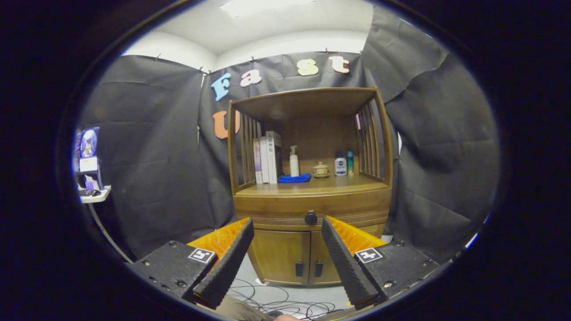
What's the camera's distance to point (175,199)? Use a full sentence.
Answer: In this image, the depth of point (175,199) is roughly 94.5 centimetres.
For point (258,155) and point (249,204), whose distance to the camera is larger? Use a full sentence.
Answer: Of point (258,155) and point (249,204), the more distant from the viewpoint is point (258,155).
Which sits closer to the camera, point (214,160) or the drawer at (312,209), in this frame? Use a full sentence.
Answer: Depth-wise, of point (214,160) and the drawer at (312,209), the nearer is the drawer at (312,209).
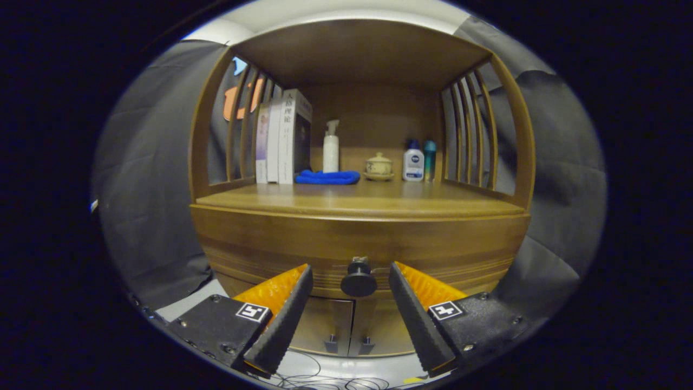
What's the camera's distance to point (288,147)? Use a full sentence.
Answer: In this image, the depth of point (288,147) is roughly 42.9 centimetres.
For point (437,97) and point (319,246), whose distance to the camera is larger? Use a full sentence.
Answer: Of point (437,97) and point (319,246), the more distant from the viewpoint is point (437,97).
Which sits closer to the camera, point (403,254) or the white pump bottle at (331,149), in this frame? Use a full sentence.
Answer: Depth-wise, of point (403,254) and the white pump bottle at (331,149), the nearer is point (403,254).
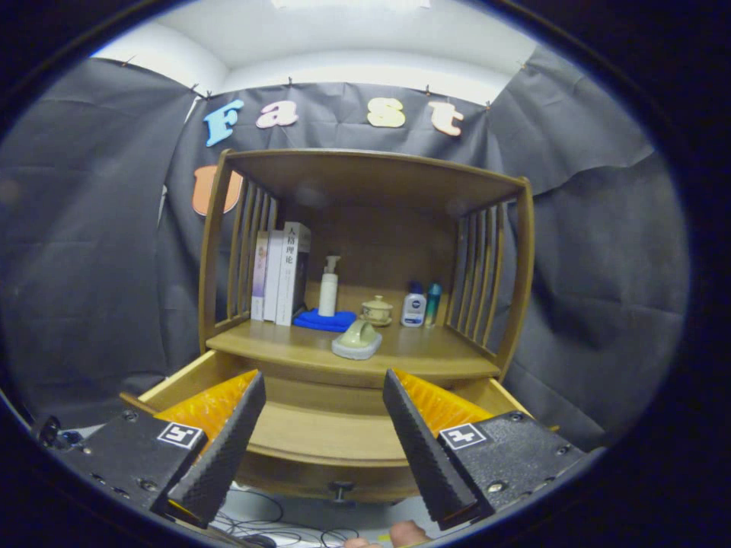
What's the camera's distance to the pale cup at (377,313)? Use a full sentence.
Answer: In this image, the depth of the pale cup at (377,313) is roughly 61.2 centimetres.
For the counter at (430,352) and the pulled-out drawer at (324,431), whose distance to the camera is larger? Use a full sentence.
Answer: Of the counter at (430,352) and the pulled-out drawer at (324,431), the more distant from the viewpoint is the counter.
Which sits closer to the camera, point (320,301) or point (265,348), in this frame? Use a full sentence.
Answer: Depth-wise, of point (320,301) and point (265,348), the nearer is point (265,348).
